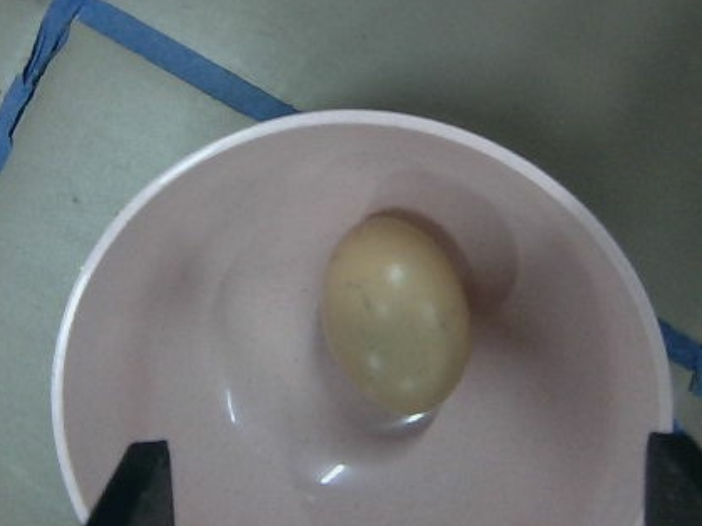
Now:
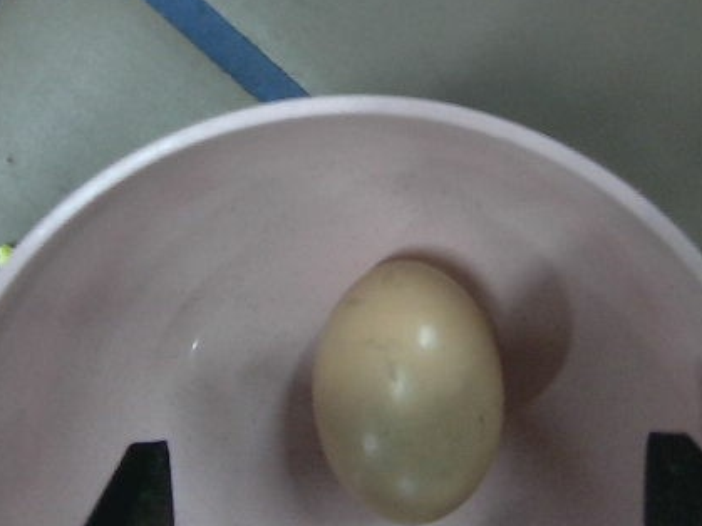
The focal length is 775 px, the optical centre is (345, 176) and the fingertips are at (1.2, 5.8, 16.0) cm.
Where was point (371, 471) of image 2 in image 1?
[380, 379]
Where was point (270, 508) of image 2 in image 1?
[321, 421]
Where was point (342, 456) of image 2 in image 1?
[355, 372]
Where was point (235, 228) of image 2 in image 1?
[245, 218]
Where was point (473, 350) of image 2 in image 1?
[434, 277]
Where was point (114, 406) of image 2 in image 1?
[189, 366]
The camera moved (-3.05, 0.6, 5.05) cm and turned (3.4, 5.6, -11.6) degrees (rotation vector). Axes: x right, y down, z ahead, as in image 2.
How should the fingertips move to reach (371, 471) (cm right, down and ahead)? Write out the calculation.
Same point in image 1: (380, 379)
Lens distortion: small
Corrected for the turn = (380, 379) rotated by (-3.4, -5.6, 11.6) degrees = (257, 425)
Shift in x = 257 − 371 = -114 px
Pixels from centre = 257 − 345 = -88 px
Depth = (focal length × move right − pixels from centre × move ahead) / shift = (775 × (-3.05) − (-88) × 5.05) / (-114) = (-2363.75 − (-444.4)) / (-114) = -1919.35 / (-114) = 16.8 cm
Right of the camera = (x − centre x) × depth / focal length = (371 − 345) × 16.8 / 775 = 0.6 cm
Down from the camera = (y − centre y) × depth / focal length = (471 − 176) × 16.8 / 775 = 6.4 cm
From the fingertips = (right, down, depth) − fingertips = (0.6, 6.4, 16.8) − (1.2, 5.8, 16.0) = (-0.6, 0.6, 0.8) cm
Between the fingers? maybe
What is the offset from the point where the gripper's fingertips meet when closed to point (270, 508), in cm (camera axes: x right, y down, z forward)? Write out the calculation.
Same point in image 1: (321, 421)
Lens distortion: small
Corrected for the turn = (321, 421) rotated by (-3.4, -5.6, 11.6) degrees = (189, 457)
Shift in x = 189 − 270 = -81 px
Pixels from centre = 189 − 345 = -156 px
Depth = (focal length × move right − pixels from centre × move ahead) / shift = (775 × (-3.05) − (-156) × 5.05) / (-81) = (-2363.75 − (-787.8)) / (-81) = -1575.95 / (-81) = 19.5 cm
Right of the camera = (x − centre x) × depth / focal length = (270 − 345) × 19.5 / 775 = -1.9 cm
Down from the camera = (y − centre y) × depth / focal length = (508 − 176) × 19.5 / 775 = 8.4 cm
From the fingertips = (right, down, depth) − fingertips = (-1.9, 8.4, 19.5) − (1.2, 5.8, 16.0) = (-3.1, 2.6, 3.5) cm
Between the fingers? no
